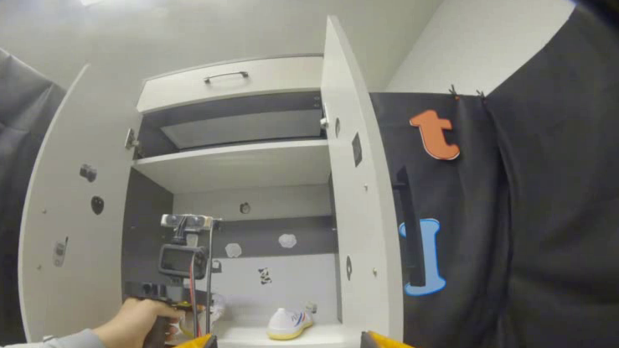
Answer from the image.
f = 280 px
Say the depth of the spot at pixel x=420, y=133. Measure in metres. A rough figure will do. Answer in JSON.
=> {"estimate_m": 1.13}
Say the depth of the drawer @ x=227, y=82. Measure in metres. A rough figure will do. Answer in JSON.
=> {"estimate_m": 0.68}
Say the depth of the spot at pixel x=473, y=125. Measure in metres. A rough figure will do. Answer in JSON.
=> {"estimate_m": 1.10}
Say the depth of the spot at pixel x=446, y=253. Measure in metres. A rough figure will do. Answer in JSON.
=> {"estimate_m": 0.90}
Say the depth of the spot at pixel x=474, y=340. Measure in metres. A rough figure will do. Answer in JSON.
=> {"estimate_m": 0.74}
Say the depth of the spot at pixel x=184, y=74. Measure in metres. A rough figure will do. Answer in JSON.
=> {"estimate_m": 0.71}
